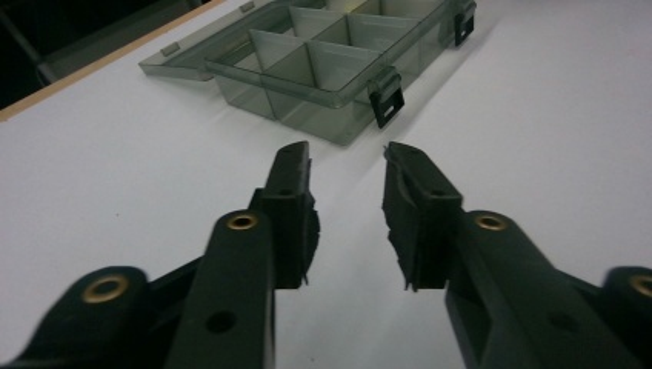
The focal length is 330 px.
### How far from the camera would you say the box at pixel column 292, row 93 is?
20.2 cm

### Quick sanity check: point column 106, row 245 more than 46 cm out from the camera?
No

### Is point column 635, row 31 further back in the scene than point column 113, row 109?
No

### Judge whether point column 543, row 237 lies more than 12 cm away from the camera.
Yes

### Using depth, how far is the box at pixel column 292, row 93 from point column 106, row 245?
14.2 cm

